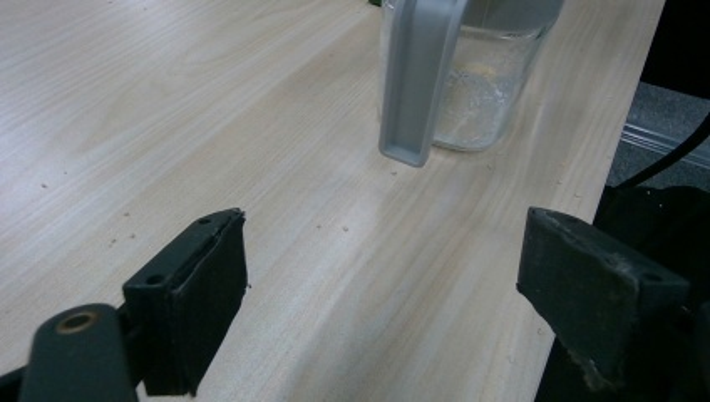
camera depth of the jar located at (488, 92) (millimeters): 164
the spot at pixel (200, 47) camera range (millimeters): 252
camera-to-spot at pixel (617, 359) distance (millimeters): 65
farther target (the spot at pixel (307, 283), the spot at pixel (620, 54)): spot at pixel (620, 54)
the spot at pixel (432, 51) depth value (millimeters): 122
the spot at pixel (270, 377) depth value (millimeters): 130
depth to the spot at pixel (419, 81) (millimeters): 132
point-to-point distance the jar located at (488, 92)–the spot at pixel (419, 81) (millimeters): 49
